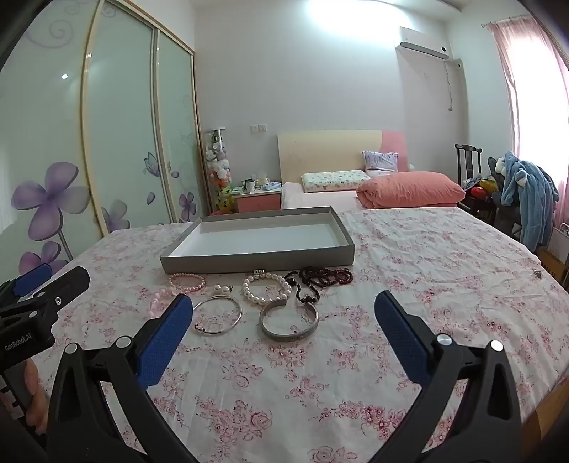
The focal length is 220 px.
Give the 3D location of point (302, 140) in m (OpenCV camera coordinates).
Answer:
(0.193, -0.958, 2.188)

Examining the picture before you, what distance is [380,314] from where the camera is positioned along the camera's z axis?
0.325 feet

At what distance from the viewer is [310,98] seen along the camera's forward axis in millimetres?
2067

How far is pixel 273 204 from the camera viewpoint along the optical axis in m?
2.15

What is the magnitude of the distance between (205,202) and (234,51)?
183.1 centimetres

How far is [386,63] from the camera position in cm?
183.1

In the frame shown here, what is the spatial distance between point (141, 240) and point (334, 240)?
0.50 meters

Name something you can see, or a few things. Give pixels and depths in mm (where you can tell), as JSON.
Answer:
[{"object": "gray tray", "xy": [256, 265], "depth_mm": 330}, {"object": "dark bead strand", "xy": [319, 281]}, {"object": "small pink pearl bracelet", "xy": [188, 282]}, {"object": "white pearl bracelet", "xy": [265, 288]}, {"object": "wide silver cuff", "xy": [289, 322], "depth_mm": 233}]

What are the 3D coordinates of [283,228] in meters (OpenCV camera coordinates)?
(-0.001, -0.006, 0.489)

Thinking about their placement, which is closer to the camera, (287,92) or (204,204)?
(287,92)

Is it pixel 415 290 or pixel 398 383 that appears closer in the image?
pixel 398 383

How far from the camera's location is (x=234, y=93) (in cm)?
203.9

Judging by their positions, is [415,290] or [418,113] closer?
[415,290]

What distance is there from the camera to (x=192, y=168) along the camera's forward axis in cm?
206.7

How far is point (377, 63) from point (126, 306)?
2937 millimetres

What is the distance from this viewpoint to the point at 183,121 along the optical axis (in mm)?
1830

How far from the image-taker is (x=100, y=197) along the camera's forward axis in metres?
0.86

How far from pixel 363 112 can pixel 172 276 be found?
8.212 feet
